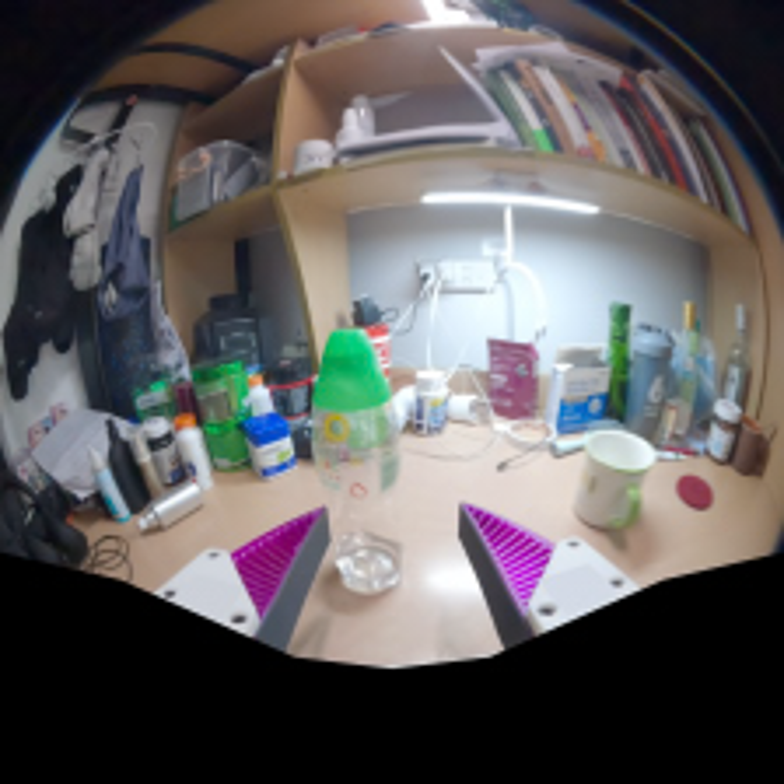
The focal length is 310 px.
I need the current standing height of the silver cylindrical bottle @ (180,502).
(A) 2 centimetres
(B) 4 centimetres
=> B
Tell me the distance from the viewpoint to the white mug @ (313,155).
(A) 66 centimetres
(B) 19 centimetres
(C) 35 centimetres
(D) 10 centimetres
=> C
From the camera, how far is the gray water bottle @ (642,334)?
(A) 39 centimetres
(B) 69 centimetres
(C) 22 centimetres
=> A
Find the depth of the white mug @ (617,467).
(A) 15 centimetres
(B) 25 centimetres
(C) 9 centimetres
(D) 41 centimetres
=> B
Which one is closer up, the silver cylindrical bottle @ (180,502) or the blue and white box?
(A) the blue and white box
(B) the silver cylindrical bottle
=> B
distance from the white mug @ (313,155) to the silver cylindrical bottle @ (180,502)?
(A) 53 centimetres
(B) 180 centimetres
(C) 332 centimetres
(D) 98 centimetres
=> A
